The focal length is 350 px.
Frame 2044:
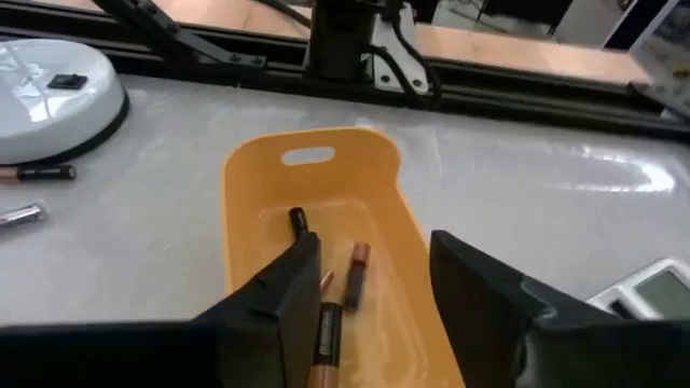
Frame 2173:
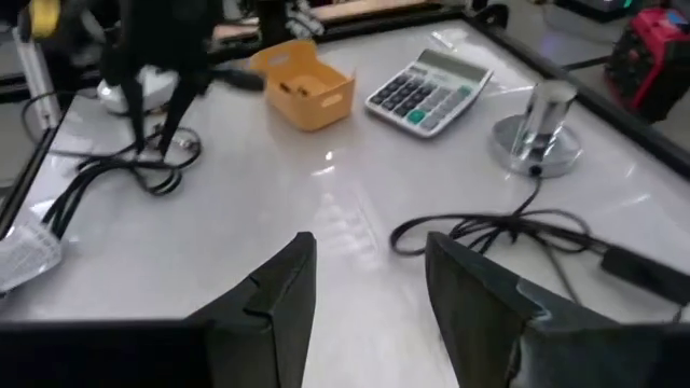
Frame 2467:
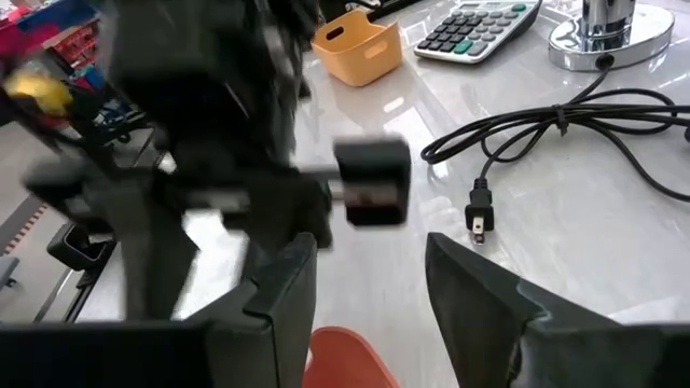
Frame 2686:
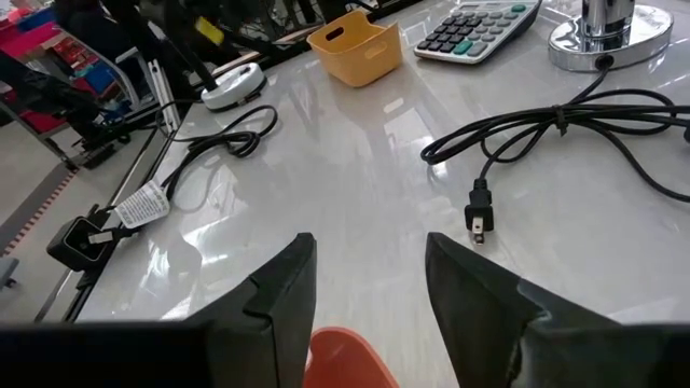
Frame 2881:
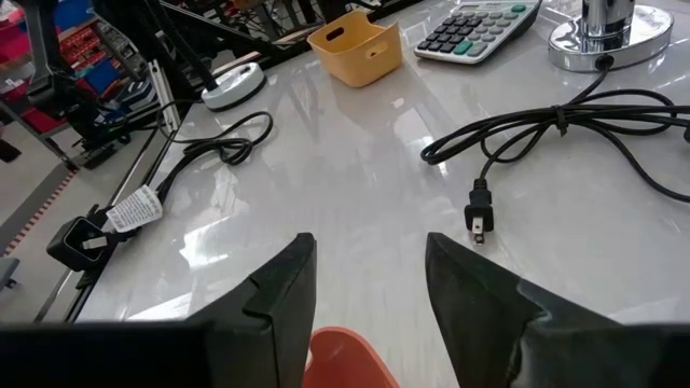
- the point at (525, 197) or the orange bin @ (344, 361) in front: the orange bin @ (344, 361)
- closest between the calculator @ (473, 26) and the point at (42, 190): the calculator @ (473, 26)
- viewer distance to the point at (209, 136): 58.5 cm
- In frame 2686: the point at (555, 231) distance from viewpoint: 23.7 cm
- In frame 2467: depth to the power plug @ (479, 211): 24.6 cm
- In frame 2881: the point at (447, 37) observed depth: 47.1 cm
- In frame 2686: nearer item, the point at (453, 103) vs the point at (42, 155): the point at (453, 103)
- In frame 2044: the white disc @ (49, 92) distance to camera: 24.7 cm
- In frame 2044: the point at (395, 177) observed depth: 22.6 cm
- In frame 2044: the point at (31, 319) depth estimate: 18.4 cm
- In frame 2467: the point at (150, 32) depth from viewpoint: 11.8 cm
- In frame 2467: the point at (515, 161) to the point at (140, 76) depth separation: 17.5 cm
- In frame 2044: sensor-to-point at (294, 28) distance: 41.4 cm
